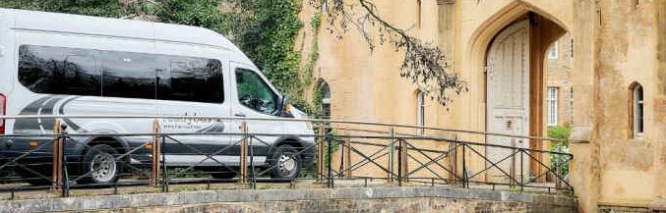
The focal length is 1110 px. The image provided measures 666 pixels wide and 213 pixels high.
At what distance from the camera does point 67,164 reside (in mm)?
13677

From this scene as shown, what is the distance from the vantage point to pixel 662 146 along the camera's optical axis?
1943cm

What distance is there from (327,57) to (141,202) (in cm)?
1079

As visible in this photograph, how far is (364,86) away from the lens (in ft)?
75.6

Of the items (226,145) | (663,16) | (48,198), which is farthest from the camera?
(663,16)

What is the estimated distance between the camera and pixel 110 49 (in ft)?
48.5

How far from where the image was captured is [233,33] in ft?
82.2

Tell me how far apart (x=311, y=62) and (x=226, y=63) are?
25.1ft

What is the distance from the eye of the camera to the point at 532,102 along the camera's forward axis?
23578 millimetres

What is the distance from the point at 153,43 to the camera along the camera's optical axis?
1533cm

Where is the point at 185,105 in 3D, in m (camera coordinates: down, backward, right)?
(-0.01, -15.59, -2.07)

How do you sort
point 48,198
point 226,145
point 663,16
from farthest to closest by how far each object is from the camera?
point 663,16
point 226,145
point 48,198

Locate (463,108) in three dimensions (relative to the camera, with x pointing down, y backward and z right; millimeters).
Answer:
(38, -22208, 2606)

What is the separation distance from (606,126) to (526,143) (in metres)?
3.38

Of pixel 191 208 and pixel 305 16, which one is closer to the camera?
pixel 191 208

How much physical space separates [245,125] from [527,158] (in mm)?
9433

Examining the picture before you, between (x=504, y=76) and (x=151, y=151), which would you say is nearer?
(x=151, y=151)

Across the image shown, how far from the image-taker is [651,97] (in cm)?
1963

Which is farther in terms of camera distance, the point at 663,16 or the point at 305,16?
the point at 305,16

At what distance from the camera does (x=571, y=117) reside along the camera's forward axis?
4277 centimetres

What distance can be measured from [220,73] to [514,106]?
29.3 ft

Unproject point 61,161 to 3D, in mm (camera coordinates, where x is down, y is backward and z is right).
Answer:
(641, -12896, -3158)

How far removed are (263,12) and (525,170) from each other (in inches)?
257
